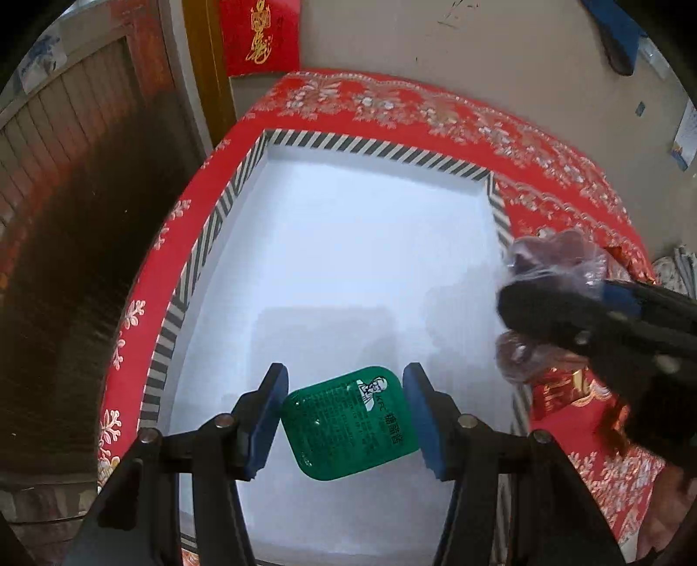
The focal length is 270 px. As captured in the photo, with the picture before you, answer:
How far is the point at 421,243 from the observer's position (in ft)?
0.676

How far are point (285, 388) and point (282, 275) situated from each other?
93 mm

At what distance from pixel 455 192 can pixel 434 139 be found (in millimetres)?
113

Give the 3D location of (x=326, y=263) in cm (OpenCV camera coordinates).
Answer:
(-1.2, -2.6, 19.1)

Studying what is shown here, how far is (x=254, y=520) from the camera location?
113mm

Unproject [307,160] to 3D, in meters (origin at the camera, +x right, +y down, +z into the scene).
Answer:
(-0.035, -0.136, 0.234)

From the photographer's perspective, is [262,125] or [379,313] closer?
[379,313]

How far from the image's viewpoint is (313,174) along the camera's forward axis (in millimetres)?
231

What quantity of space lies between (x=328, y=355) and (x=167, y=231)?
18.0cm

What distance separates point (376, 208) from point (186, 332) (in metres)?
0.176

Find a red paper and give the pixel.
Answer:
[261,34]

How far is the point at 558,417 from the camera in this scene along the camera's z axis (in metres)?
0.154

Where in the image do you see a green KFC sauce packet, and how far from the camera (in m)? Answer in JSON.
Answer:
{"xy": [343, 435], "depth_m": 0.099}

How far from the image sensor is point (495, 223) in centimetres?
20.2

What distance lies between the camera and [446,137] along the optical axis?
29.5 cm

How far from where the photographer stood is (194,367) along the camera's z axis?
0.151 m

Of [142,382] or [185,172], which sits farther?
[185,172]

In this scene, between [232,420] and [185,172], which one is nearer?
[232,420]

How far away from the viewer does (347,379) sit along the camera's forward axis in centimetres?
10.8
